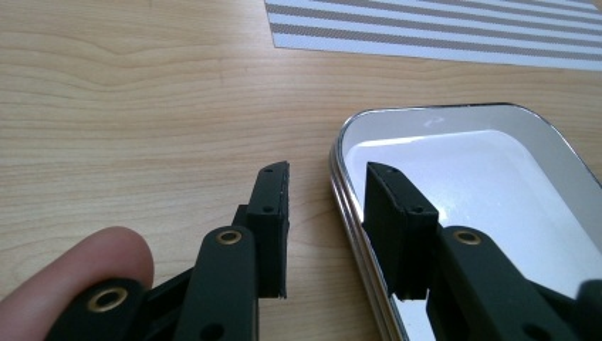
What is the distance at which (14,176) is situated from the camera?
0.429 feet

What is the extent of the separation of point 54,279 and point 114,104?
0.418ft

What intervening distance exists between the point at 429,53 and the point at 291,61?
0.124 m

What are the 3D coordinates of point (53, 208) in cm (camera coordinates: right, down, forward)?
(-10.4, 1.6, 12.8)

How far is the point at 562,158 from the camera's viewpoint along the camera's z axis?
7.30 inches

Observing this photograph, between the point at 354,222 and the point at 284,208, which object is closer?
the point at 284,208

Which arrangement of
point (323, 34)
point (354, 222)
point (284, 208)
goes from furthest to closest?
1. point (323, 34)
2. point (354, 222)
3. point (284, 208)

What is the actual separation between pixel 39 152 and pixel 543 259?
260 millimetres

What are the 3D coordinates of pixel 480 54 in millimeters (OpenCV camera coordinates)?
(161, -104, 274)

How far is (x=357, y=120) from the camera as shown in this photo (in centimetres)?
15.4

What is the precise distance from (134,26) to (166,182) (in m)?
0.112

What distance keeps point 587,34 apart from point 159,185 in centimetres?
47.5

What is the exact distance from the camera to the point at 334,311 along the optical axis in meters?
0.135

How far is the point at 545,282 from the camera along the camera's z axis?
16.2 centimetres

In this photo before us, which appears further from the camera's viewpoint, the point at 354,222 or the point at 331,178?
the point at 331,178

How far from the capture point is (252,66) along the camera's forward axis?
197 mm

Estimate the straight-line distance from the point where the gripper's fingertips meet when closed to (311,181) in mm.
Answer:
52

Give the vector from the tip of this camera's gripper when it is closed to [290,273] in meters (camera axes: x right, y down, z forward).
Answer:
(-0.014, 0.039, 0.025)

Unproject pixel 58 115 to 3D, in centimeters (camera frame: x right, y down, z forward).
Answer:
(-11.8, -2.7, 14.9)

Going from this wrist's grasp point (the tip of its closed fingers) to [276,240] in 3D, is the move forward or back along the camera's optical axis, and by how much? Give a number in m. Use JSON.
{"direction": "back", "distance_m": 0.037}

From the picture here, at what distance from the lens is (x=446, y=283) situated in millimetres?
67

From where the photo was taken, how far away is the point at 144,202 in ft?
0.455

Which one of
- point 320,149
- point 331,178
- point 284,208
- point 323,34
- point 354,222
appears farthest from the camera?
point 323,34

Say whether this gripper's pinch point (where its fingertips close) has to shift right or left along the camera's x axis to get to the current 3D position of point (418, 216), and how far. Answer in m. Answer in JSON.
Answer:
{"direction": "right", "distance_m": 0.018}

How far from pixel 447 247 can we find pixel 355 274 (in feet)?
0.282

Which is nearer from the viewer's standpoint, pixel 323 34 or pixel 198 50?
pixel 198 50

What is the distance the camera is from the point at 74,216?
12.9cm
